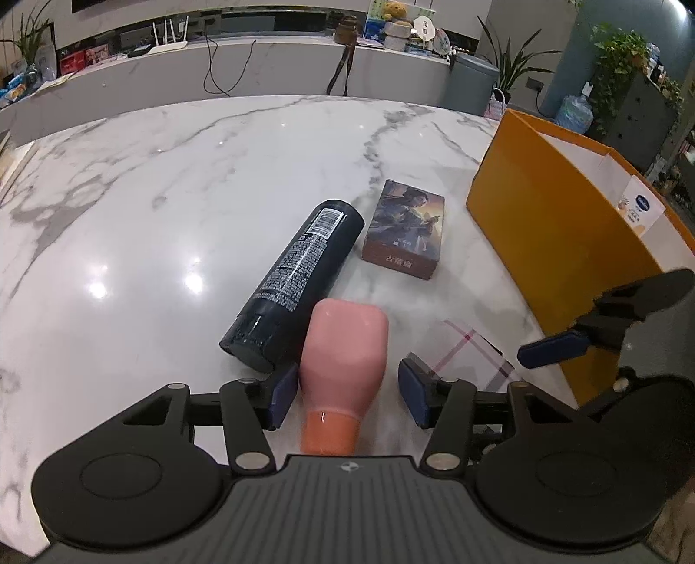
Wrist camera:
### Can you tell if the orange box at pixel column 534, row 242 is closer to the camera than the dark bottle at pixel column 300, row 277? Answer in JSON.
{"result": false}

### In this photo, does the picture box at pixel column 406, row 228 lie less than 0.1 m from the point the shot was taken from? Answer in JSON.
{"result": false}

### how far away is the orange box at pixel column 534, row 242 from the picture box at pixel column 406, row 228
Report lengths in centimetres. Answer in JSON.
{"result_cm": 11}

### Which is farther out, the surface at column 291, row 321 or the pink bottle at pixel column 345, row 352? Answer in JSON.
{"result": "surface at column 291, row 321"}

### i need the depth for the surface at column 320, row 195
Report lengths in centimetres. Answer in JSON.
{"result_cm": 28}

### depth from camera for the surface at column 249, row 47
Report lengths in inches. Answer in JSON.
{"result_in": 45}

